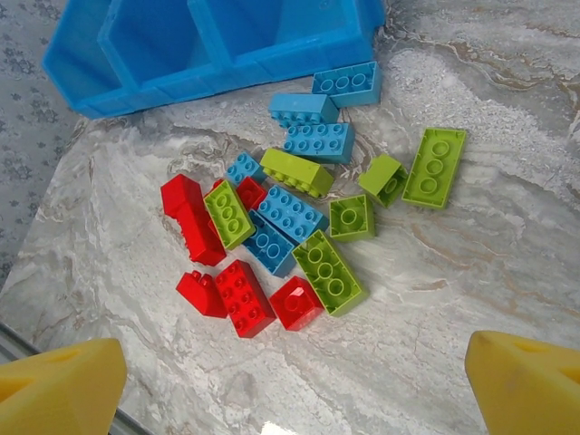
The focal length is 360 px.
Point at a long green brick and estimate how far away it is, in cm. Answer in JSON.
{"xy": [339, 290], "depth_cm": 28.0}
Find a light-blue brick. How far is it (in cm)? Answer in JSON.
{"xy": [324, 142], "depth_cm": 32.4}
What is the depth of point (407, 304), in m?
0.26
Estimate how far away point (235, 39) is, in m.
0.37
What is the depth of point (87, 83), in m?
0.54
